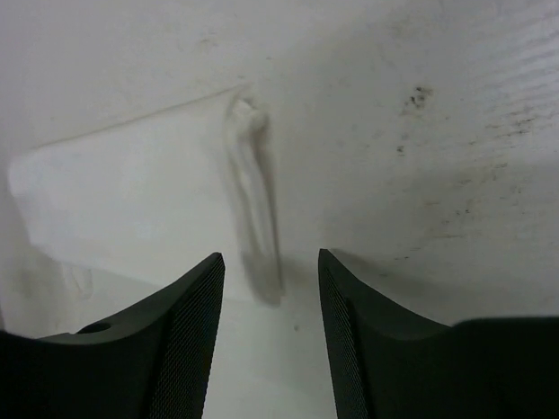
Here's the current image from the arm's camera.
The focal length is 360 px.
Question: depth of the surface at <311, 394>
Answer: It's about 17.3cm away.

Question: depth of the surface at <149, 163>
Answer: It's about 23.2cm away.

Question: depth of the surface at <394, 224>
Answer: It's about 13.2cm away.

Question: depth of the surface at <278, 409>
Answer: It's about 19.1cm away.

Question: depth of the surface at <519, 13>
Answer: It's about 9.8cm away.

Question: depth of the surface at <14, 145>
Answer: It's about 41.3cm away.

